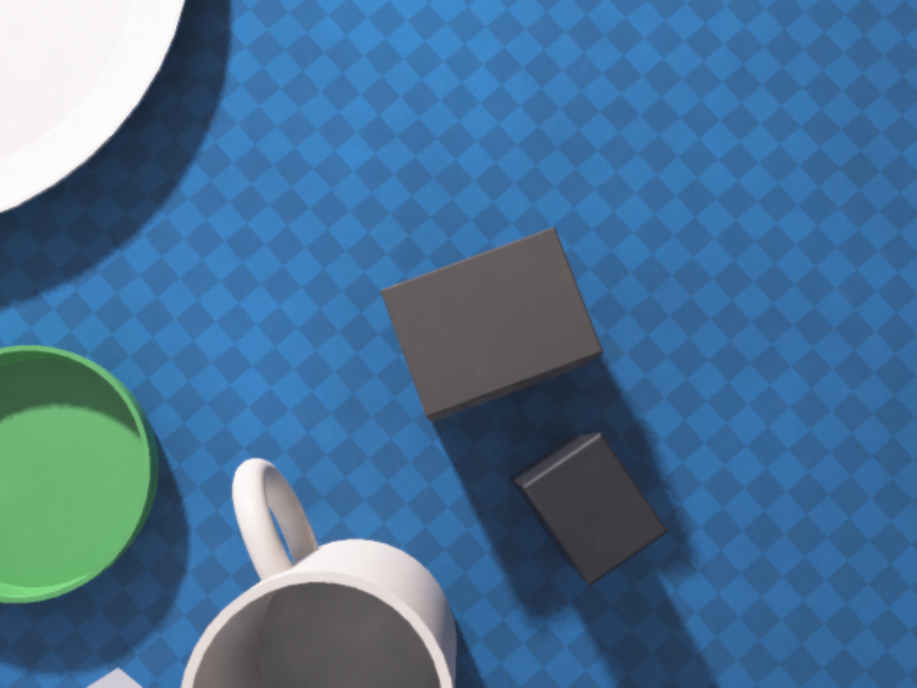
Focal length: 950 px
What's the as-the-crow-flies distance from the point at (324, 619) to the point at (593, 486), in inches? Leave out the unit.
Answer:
5
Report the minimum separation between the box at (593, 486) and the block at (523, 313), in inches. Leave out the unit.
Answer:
1
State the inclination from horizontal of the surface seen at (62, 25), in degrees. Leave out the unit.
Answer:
0
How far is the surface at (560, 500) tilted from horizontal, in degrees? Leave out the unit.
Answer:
0
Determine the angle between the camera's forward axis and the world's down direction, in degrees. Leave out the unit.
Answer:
6
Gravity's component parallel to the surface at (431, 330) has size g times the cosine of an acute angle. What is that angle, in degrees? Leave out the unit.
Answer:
90
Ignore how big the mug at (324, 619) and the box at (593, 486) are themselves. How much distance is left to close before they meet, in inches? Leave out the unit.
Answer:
2
